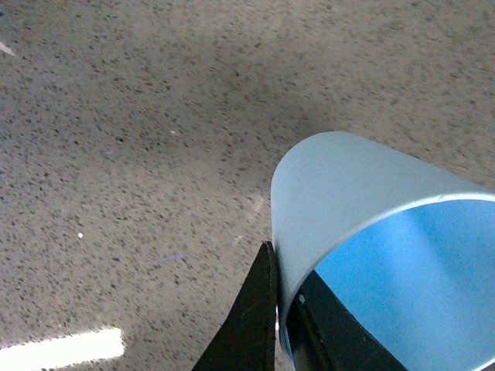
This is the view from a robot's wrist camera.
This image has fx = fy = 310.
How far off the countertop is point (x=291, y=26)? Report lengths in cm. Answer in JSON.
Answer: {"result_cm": 0.0}
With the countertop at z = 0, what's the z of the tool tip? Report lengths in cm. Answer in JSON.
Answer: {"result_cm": 9.2}
